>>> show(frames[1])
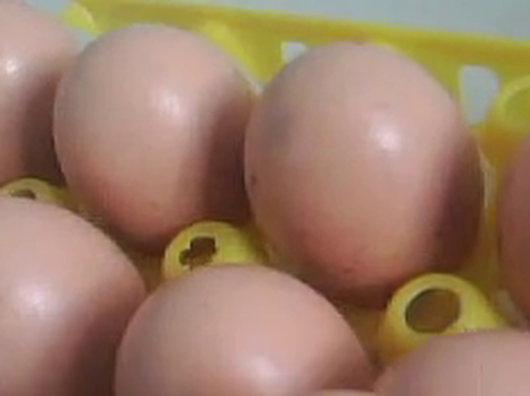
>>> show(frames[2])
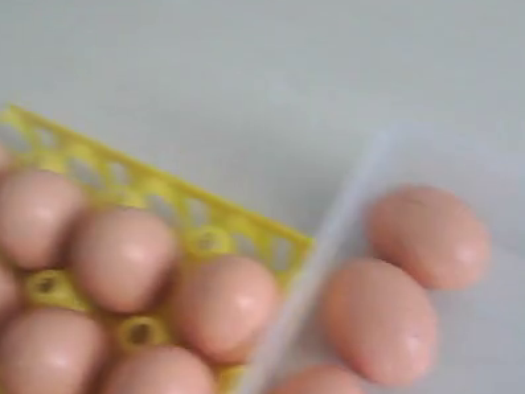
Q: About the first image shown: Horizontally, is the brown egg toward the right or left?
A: right
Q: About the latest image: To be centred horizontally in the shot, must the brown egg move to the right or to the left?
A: left
